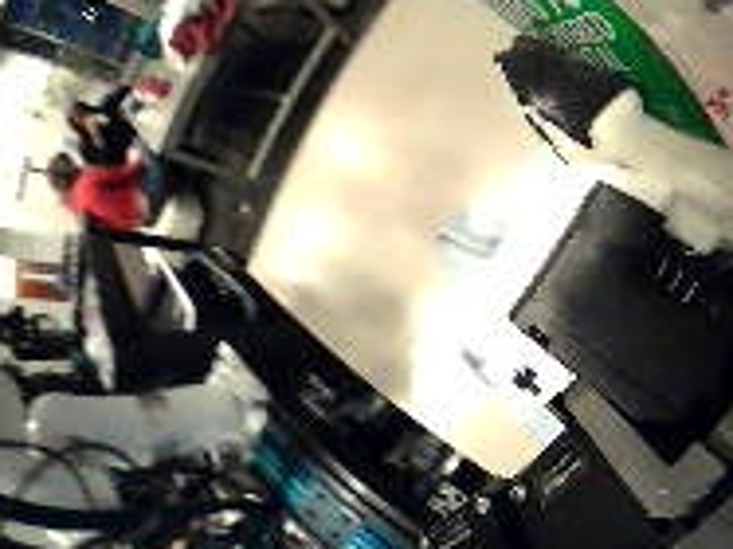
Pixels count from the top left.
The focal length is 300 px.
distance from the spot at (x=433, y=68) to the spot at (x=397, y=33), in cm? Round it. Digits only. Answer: 13
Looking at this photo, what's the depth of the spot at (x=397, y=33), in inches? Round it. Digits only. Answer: 16
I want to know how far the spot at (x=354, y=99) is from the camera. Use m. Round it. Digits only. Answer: 0.45
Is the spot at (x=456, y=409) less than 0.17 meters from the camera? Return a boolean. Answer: False
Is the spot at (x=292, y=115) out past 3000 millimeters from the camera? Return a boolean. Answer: False
